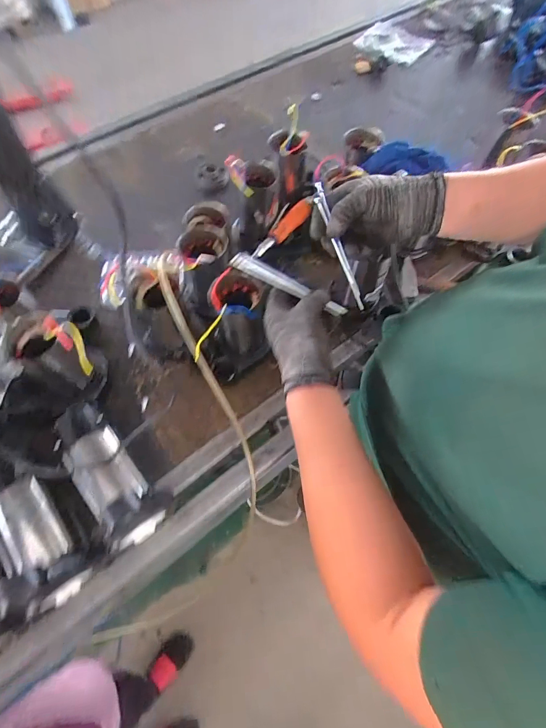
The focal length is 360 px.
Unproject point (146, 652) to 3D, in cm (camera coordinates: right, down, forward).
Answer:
(-37.9, 86.0, 106.4)

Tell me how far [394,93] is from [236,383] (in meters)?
1.113

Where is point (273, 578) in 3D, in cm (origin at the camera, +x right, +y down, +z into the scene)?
(0.1, 74.8, 124.4)

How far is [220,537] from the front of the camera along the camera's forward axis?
1.225m

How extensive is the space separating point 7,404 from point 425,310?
0.691 metres

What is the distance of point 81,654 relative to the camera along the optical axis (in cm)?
95.3

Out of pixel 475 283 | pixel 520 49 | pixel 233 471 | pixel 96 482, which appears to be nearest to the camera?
pixel 475 283

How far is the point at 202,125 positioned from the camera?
1.092 m

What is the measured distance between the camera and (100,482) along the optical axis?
21.64 inches

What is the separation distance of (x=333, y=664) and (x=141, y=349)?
1.213 metres

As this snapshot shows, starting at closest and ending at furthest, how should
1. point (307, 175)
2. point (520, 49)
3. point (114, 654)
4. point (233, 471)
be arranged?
point (233, 471), point (307, 175), point (114, 654), point (520, 49)

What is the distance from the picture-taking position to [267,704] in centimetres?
110.8

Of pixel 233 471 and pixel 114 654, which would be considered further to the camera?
pixel 114 654

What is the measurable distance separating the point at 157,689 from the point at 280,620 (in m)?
0.408

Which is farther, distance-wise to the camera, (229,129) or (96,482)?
(229,129)

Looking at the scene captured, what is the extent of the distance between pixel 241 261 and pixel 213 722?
4.401 feet

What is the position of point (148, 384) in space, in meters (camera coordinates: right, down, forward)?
(-0.255, 0.042, 0.732)

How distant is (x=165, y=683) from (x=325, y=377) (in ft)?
3.963

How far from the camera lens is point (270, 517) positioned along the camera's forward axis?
129.5 centimetres

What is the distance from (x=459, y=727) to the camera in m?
0.213

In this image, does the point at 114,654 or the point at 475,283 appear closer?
the point at 475,283

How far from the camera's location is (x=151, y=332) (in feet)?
2.251

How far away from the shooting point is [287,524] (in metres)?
1.301
